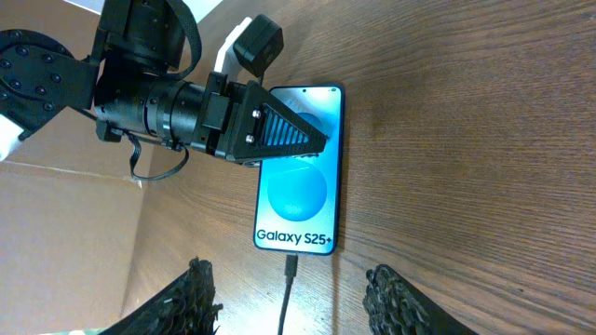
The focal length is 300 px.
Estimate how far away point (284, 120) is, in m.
0.248
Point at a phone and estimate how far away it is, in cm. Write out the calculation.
Pixel: (296, 217)
Edge pixels: (261, 164), (340, 170)
Apparent size = sqrt((340 - 261)**2 + (170 - 164)**2) = 79 px
Actual size ~ 7.6 cm
Depth = focal length * actual size / apparent size = 300 * 7.6 / 79 = 28.9 cm
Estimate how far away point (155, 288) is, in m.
0.631
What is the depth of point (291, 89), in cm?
30.3
